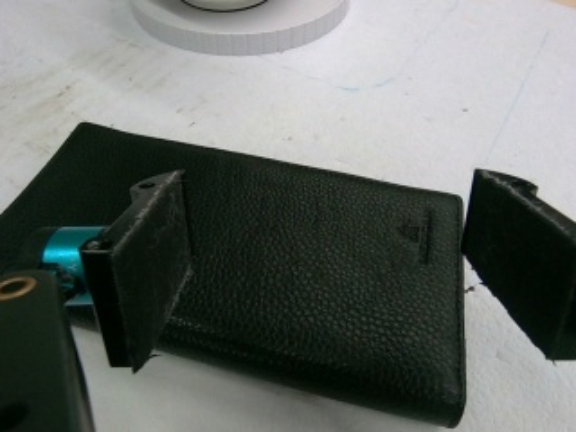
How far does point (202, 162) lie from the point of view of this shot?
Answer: Roughly 17.7 centimeters
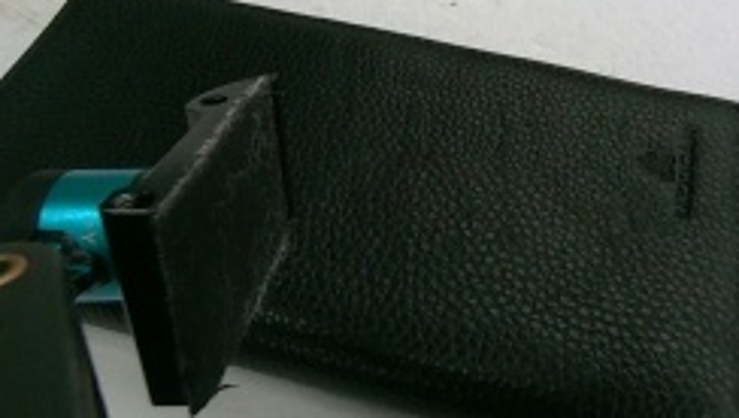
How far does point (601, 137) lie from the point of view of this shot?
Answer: Roughly 15.0 centimeters
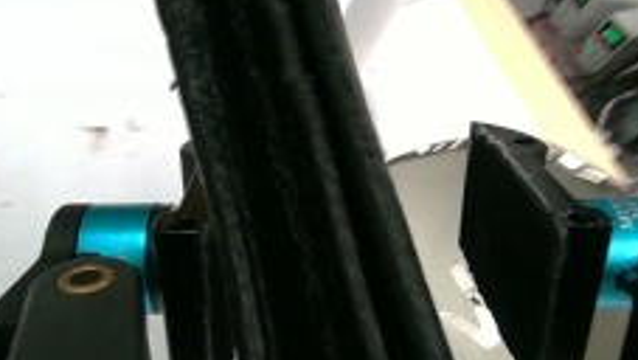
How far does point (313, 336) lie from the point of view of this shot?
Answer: Roughly 6.9 centimeters
